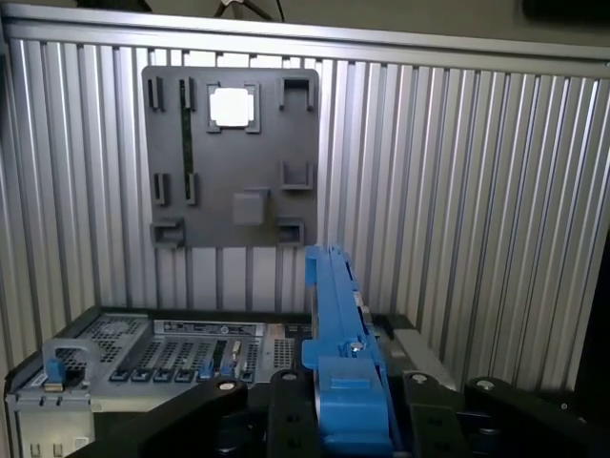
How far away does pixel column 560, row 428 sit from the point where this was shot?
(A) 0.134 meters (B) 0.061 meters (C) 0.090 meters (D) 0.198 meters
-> C
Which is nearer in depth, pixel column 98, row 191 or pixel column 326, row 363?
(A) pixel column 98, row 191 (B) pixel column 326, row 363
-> B
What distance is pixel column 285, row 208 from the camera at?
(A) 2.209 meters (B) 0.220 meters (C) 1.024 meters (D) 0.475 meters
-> D
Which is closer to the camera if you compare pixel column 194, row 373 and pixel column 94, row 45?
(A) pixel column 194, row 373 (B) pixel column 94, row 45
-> A
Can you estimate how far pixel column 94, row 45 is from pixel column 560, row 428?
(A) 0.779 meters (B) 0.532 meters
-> B
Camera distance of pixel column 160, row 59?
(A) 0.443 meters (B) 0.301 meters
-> A
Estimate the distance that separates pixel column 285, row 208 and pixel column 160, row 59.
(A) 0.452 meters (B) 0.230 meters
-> B
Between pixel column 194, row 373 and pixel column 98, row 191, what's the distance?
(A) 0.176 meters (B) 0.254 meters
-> B
